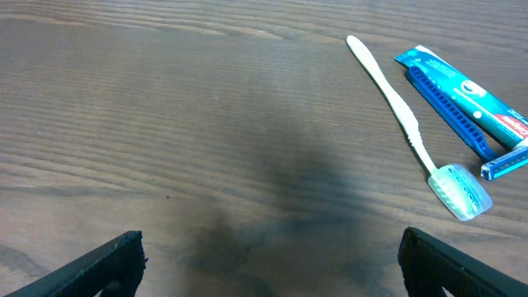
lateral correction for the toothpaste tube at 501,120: right
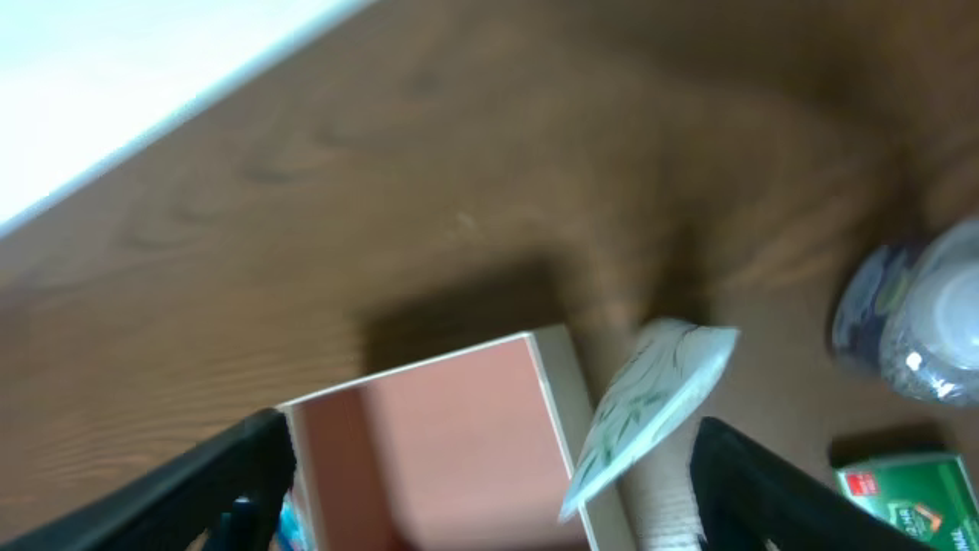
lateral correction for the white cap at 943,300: right
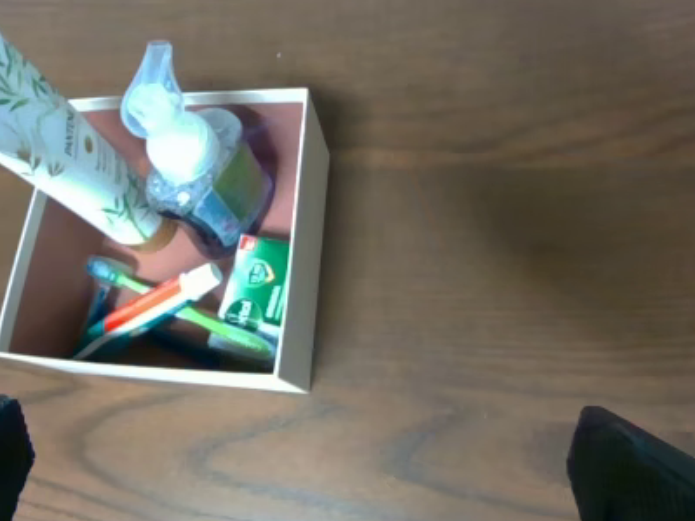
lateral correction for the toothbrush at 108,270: left
